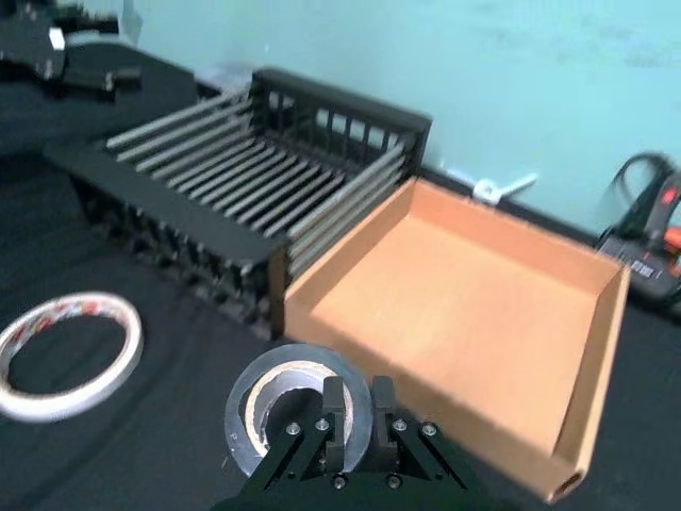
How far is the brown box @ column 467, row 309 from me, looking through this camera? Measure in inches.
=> About 13.4in.
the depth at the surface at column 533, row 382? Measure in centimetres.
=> About 29.3cm.
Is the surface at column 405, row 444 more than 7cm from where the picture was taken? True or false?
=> True.
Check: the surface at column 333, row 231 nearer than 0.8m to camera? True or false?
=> True.
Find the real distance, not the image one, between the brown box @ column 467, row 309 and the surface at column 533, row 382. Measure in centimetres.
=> About 7.4cm.
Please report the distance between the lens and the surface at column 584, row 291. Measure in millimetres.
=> About 365mm.
